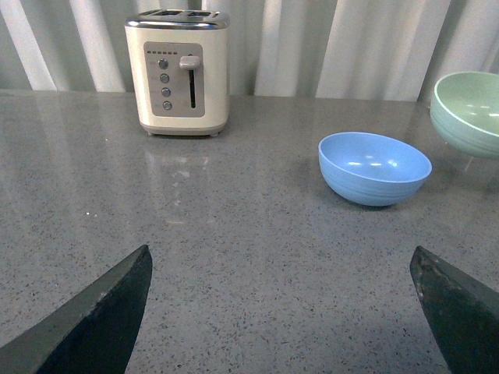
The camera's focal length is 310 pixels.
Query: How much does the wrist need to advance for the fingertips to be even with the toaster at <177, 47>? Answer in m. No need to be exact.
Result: The forward offset of the toaster at <177, 47> from the gripper's fingertips along the approach axis is 0.41 m.
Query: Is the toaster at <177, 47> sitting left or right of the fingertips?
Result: Aligning the TCP with the toaster at <177, 47> requires a shift to the left.
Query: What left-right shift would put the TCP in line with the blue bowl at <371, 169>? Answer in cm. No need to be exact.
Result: The lateral offset of the blue bowl at <371, 169> from the gripper fingertips is 17 cm right.
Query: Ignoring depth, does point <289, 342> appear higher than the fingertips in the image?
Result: No.
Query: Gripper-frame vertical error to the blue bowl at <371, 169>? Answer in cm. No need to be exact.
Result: The TCP, moving up or down in the gripper's frame to center on the blue bowl at <371, 169>, needs to go 12 cm down.
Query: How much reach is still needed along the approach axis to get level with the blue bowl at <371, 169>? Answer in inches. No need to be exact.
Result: Along the tool axis, the blue bowl at <371, 169> sits beyond the tool tip by 13 in.
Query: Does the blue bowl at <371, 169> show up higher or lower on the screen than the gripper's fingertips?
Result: In the image, the blue bowl at <371, 169> appears higher than the gripper's fingertips.
